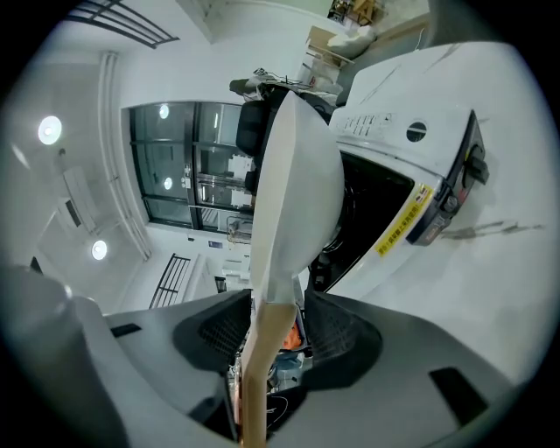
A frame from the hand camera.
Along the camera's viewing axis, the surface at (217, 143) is 2.42 meters out.
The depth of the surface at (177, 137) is 2.19 meters.
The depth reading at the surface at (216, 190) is 3.12 meters.
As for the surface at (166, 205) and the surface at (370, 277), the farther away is the surface at (166, 205).
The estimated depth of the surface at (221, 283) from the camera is 5.85 meters.
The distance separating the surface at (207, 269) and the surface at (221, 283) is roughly 1.57 meters.
